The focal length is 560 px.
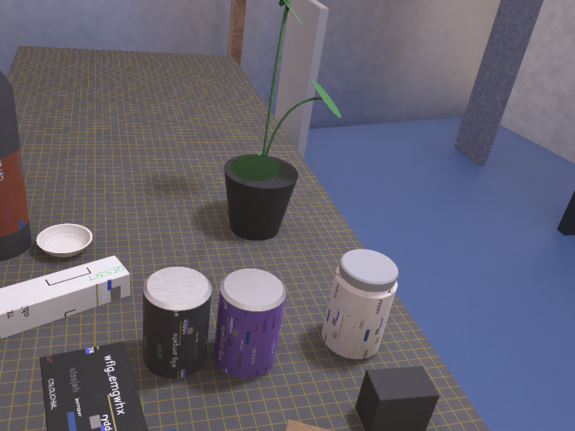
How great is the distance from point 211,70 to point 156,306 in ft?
3.86

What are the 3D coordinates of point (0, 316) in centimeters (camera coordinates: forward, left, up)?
(62.7, 32.9, -11.6)

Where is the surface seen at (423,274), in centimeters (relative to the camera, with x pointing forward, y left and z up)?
(227.8, -54.9, -23.7)

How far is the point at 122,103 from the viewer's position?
1316mm

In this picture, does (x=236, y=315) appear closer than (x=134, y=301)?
Yes

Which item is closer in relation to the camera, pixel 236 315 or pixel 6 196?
pixel 236 315

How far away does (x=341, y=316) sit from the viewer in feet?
2.19

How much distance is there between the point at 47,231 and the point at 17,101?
0.58m

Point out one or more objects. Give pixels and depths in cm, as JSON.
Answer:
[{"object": "can", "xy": [248, 322], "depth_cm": 59.6}, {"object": "box", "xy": [50, 298], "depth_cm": 66.1}, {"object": "bowl", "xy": [64, 239], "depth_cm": 81.8}]

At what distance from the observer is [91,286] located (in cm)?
69.1

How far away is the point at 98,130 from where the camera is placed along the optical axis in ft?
3.84

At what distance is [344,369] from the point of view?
0.68 m

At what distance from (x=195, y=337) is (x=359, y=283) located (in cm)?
19.4

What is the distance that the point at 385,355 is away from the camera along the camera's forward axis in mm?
712

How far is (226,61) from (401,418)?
1.36 meters

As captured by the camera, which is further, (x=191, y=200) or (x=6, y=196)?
(x=191, y=200)

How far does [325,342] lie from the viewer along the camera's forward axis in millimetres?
705

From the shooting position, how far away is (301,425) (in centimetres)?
57.1
